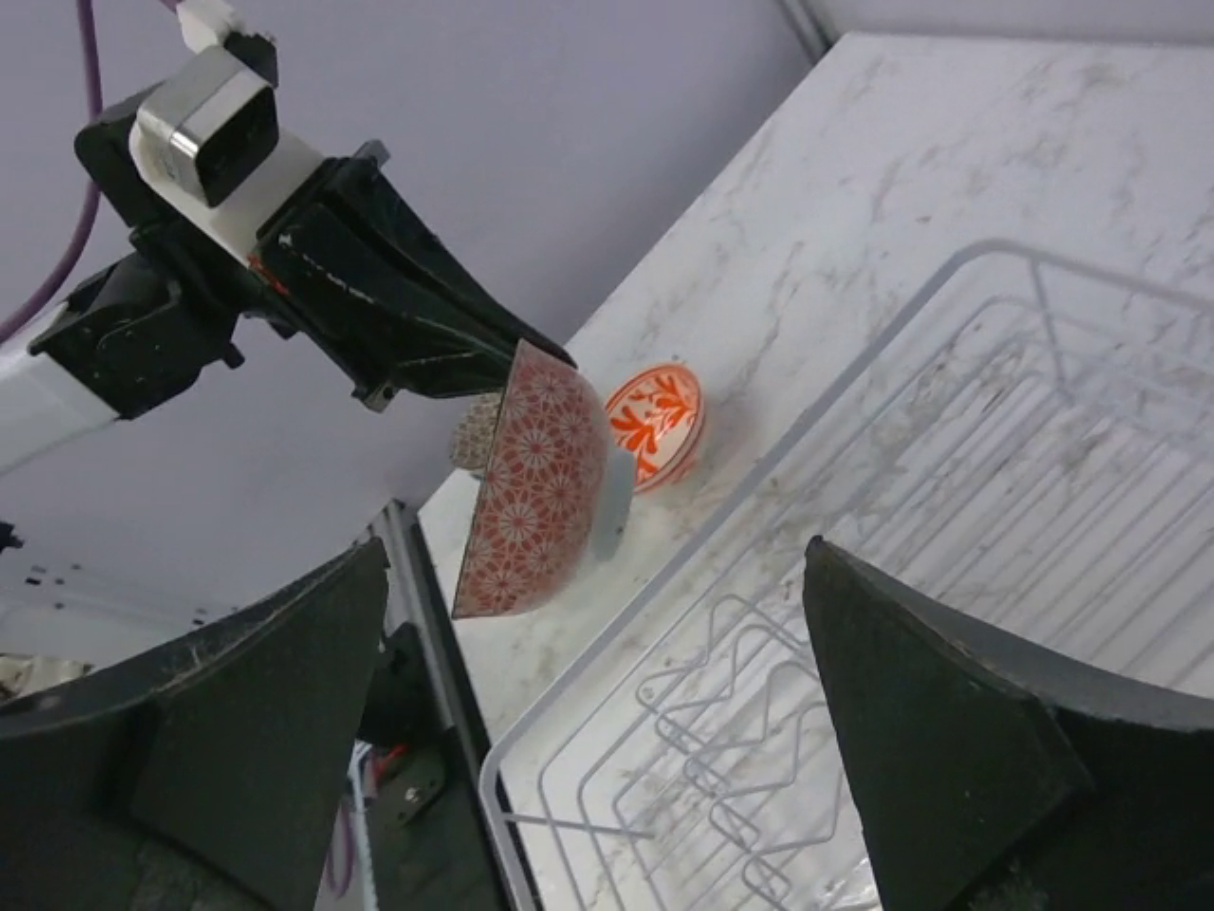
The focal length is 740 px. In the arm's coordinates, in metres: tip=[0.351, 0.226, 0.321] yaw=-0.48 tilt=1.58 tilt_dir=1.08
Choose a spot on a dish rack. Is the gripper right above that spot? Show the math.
Dish rack: at (1010, 450)
Going straight down, the gripper lands at: (1022, 854)
Gap right in the image ≈ 0.068 m
Gap up in the image ≈ 0.202 m
Image right, in the arm's axes = (cos(yaw), sin(yaw)) = (cos(-0.48), sin(-0.48)) = (0.887, -0.462)
Image up, in the arm's axes = (-sin(yaw), cos(yaw)) = (0.462, 0.887)
Move = gap right × image right + gap up × image up = 0.068 × (0.887, -0.462) + 0.202 × (0.462, 0.887) = (0.154, 0.148) m
Target = tip + move = (0.351, 0.226) + (0.154, 0.148) = (0.505, 0.374) m
Length of the move = √(0.154² + 0.148²) = 0.214 m
Lined up (within 0.02 m)? 0.214 ≥ 0.02, so no
